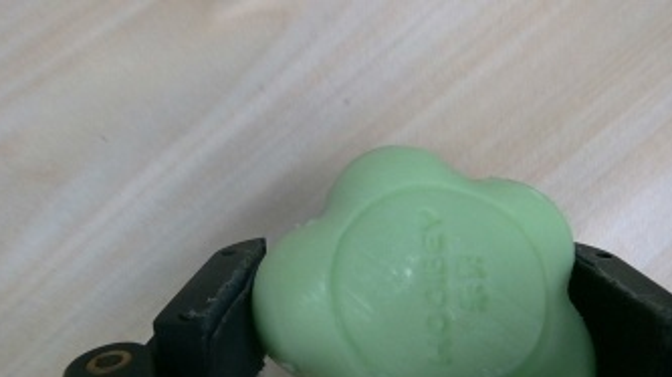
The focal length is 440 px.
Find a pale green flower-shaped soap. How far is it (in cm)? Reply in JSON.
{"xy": [416, 317], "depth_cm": 7.1}
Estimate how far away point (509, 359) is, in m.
0.072
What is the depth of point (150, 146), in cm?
12.6
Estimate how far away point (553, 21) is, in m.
0.137
